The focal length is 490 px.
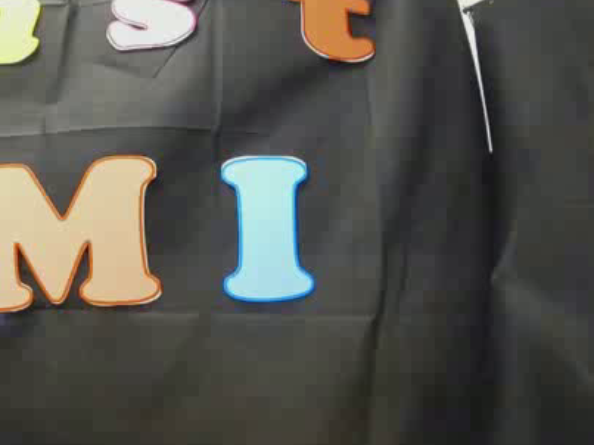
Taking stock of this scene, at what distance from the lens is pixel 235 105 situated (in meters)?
0.92

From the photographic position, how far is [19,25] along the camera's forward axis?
878 mm

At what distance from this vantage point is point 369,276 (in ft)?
2.91

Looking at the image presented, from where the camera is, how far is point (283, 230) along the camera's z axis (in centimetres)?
88.0

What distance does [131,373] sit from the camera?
30.00 inches

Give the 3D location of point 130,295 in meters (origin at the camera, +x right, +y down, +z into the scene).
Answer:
(-0.285, 0.136, 0.796)

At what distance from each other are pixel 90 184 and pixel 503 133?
0.86 m

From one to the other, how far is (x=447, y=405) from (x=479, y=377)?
0.319 feet

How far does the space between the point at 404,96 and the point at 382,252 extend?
1.251 ft

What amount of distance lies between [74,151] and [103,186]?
0.343 feet

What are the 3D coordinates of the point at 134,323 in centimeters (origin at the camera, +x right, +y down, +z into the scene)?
(-27.7, 19.1, 78.5)

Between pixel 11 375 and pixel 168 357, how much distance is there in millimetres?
297

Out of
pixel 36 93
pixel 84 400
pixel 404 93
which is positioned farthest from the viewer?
pixel 404 93

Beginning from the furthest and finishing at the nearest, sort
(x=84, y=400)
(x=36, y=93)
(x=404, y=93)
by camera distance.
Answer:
(x=404, y=93) → (x=36, y=93) → (x=84, y=400)

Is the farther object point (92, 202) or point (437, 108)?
point (437, 108)

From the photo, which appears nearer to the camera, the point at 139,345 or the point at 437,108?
the point at 139,345

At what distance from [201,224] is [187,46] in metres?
0.43

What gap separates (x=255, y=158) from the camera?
901 mm

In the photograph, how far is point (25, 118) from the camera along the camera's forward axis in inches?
32.92

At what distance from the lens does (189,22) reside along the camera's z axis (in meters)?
0.95

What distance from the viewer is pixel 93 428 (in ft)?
2.37

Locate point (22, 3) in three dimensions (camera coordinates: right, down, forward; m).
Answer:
(-0.560, -0.624, 0.890)

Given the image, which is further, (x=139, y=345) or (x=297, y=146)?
(x=297, y=146)
